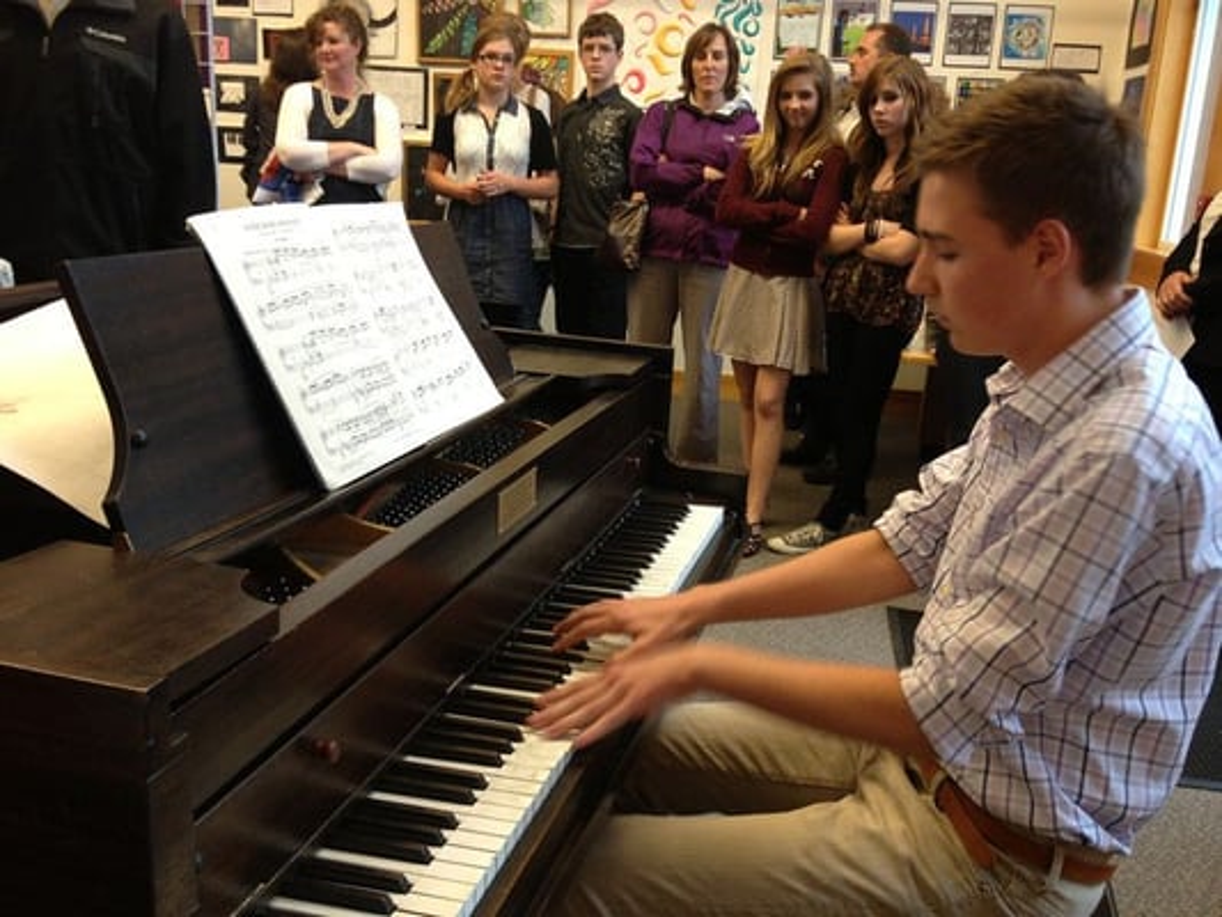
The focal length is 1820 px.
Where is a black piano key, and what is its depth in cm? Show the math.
Location: (351, 874)
Edge pixels: (294, 865), (411, 886)
Size in pixels = √((411 - 294)² + (886 - 865)²) = 119 px
Physical size ≈ 9.1 cm
Distance = focal length × physical size / size in pixels = 1820 × 9.1 / 119 = 139.2 cm
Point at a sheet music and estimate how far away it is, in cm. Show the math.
Location: (347, 328)
Edge pixels: (253, 207), (432, 436)
Size in pixels = √((432 - 253)² + (436 - 207)²) = 291 px
Physical size ≈ 25.8 cm
Distance = focal length × physical size / size in pixels = 1820 × 25.8 / 291 = 161.4 cm
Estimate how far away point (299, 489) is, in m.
1.57
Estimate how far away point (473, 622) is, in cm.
158.7
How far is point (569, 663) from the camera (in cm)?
164.4
